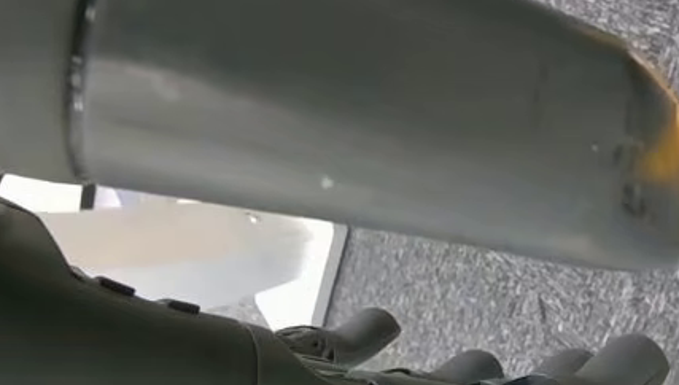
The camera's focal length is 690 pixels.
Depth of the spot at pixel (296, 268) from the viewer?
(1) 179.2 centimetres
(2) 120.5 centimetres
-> (2) 120.5 centimetres
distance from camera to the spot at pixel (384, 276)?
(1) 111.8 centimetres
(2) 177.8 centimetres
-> (1) 111.8 centimetres
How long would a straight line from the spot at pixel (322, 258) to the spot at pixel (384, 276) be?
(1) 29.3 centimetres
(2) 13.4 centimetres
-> (2) 13.4 centimetres
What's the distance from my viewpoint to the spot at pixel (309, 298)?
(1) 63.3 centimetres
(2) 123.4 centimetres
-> (2) 123.4 centimetres
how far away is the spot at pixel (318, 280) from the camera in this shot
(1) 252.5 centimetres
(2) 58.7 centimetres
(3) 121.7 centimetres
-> (3) 121.7 centimetres
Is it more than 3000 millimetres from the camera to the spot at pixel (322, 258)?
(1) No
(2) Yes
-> (1) No
